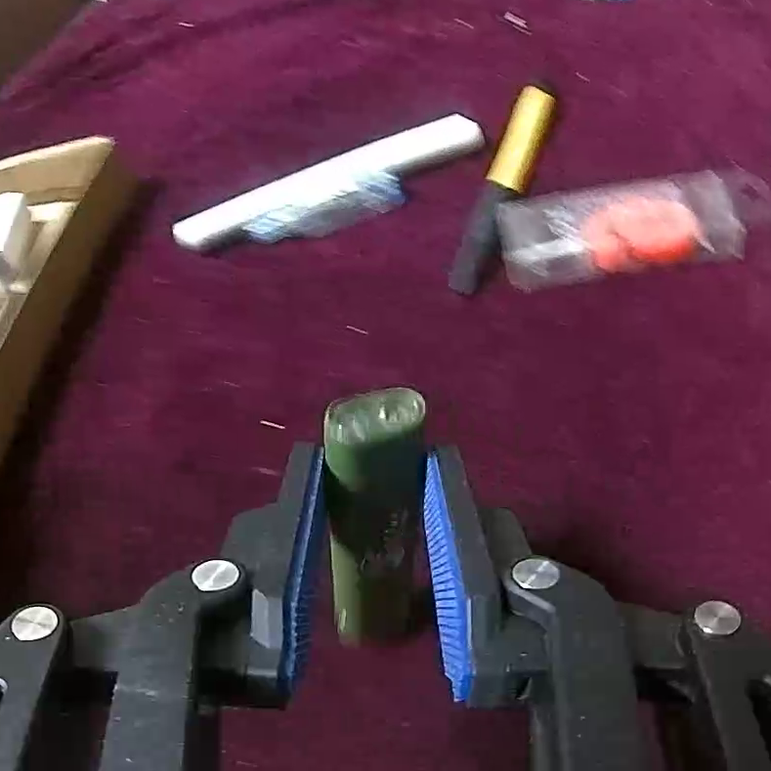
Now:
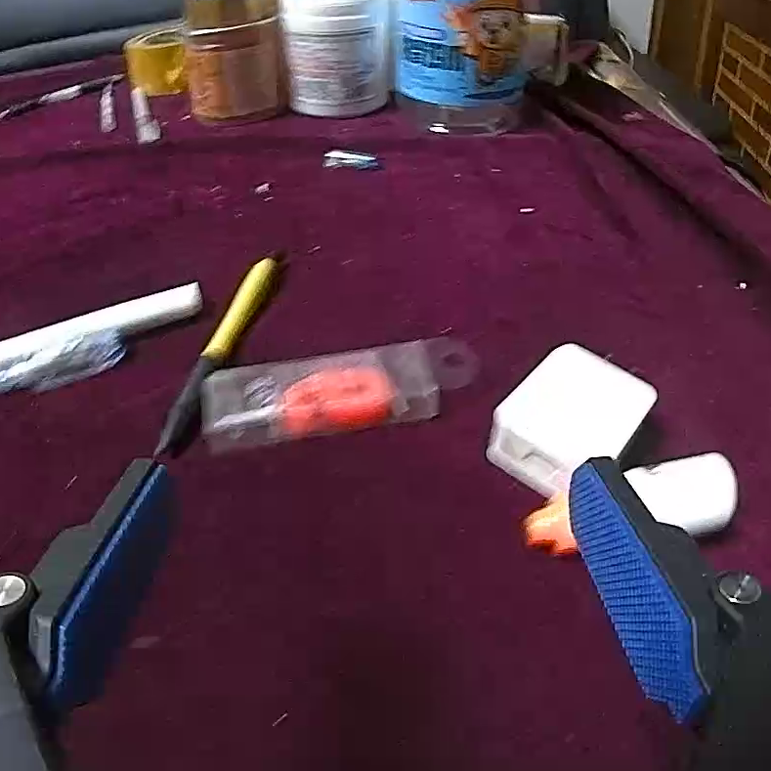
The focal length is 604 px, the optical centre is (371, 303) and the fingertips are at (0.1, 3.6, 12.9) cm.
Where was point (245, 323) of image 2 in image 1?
[532, 152]
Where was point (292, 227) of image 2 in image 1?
[550, 57]
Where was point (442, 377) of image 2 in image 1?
[742, 212]
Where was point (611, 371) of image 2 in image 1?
out of view
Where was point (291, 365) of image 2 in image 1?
[584, 196]
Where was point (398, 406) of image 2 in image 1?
[703, 240]
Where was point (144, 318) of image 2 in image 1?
[418, 155]
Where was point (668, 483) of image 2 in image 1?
out of view
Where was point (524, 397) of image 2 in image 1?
out of view
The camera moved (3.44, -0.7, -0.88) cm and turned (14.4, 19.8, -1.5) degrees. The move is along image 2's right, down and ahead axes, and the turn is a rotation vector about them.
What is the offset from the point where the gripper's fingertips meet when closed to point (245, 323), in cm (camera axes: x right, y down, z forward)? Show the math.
Same point in image 1: (532, 152)
Lens distortion: too large to triangulate
Depth ≈ 26.9 cm
Right of the camera = (x − centre x) × depth ÷ focal length = (245 − 371) × 26.9 ÷ 604 = -5.6 cm
Down from the camera = (y − centre y) × depth ÷ focal length = (323 − 303) × 26.9 ÷ 604 = 0.9 cm
From the fingertips = (right, down, depth) − fingertips = (-5.6, 0.9, 26.9) − (0.1, 3.6, 12.9) = (-5.7, -2.7, 14.0) cm
Would the fingertips close on that exact spot? no
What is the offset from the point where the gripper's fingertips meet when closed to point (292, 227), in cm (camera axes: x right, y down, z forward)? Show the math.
Same point in image 1: (550, 57)
Lens distortion: too large to triangulate
Depth ≈ 33.7 cm
Right of the camera = (x − centre x) × depth ÷ focal length = (292 − 371) × 33.7 ÷ 604 = -4.4 cm
Down from the camera = (y − centre y) × depth ÷ focal length = (227 − 303) × 33.7 ÷ 604 = -4.2 cm
From the fingertips = (right, down, depth) − fingertips = (-4.4, -4.2, 33.7) − (0.1, 3.6, 12.9) = (-4.5, -7.8, 20.8) cm
Would the fingertips close on that exact spot? no
